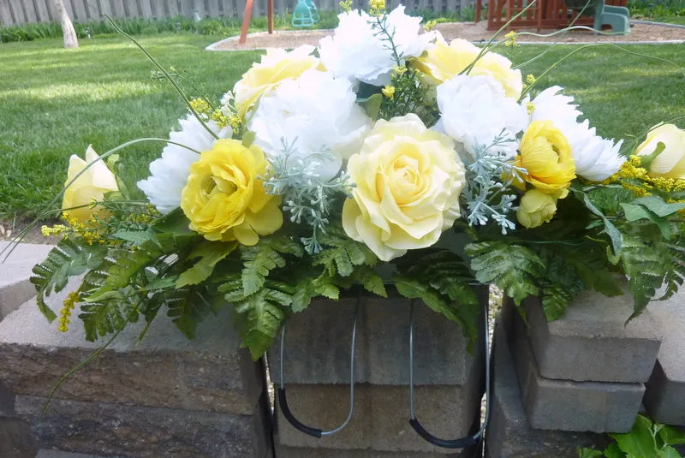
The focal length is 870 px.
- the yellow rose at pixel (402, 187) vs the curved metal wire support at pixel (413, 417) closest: The yellow rose
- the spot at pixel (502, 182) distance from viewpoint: 742 mm
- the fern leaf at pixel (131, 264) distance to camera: 738 mm
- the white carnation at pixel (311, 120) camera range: 707 mm
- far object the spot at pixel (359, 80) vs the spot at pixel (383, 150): The spot at pixel (359, 80)
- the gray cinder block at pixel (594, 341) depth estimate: 738 mm
